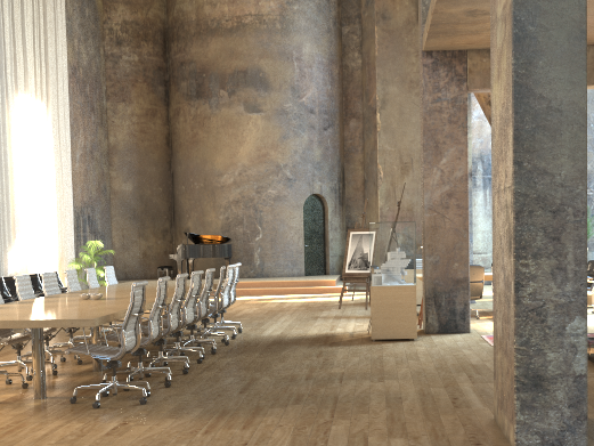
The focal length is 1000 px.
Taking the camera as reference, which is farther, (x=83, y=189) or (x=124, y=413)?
(x=83, y=189)

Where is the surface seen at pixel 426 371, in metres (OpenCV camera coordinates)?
(1.30, 1.48, 9.91)

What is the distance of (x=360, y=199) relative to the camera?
1151 inches

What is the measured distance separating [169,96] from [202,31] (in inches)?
97.3

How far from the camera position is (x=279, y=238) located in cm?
2754

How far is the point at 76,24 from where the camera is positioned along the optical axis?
2560 centimetres

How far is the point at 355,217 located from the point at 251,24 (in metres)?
6.13

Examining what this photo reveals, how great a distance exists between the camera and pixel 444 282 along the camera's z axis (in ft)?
45.2

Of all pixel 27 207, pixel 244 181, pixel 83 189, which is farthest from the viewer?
pixel 244 181

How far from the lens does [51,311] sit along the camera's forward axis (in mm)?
8778

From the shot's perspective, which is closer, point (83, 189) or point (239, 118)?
point (83, 189)

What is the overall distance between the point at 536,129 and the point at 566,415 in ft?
5.78

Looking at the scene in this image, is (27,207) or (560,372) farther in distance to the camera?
(27,207)

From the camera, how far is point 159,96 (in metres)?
29.1

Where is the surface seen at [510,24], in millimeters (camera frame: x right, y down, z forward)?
(1297, -1197, 6203)

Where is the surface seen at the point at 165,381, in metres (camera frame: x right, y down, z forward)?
(-1.27, 1.54, 9.65)

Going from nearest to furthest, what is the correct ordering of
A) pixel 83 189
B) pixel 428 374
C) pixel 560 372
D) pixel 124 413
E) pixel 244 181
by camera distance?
1. pixel 560 372
2. pixel 124 413
3. pixel 428 374
4. pixel 83 189
5. pixel 244 181

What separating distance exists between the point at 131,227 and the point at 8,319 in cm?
2050

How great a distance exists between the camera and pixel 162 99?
2928cm

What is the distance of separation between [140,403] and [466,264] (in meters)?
6.63

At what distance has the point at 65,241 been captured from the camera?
23239 millimetres

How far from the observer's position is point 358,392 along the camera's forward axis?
28.2 ft

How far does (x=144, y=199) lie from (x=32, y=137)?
297 inches
